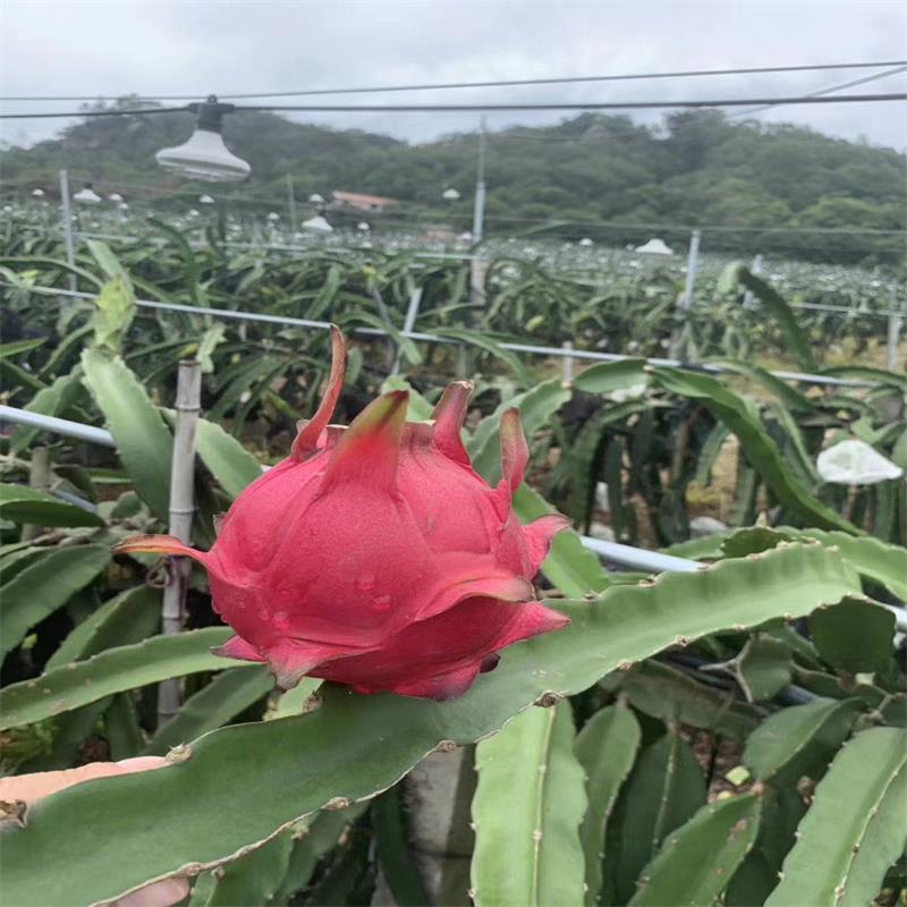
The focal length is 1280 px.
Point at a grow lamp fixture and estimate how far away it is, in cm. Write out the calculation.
Location: (205, 149)
Edges: (202, 178), (212, 94)
Size in the image = sqrt((212 - 202)**2 + (178 - 94)**2) = 85 px
Real size ~ 13.2 cm
Depth = focal length * real size / size in the image = 1280 * 13.2 / 85 = 198.8 cm
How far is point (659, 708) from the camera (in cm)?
86.7
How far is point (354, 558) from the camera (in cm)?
53.6
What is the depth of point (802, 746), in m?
0.811
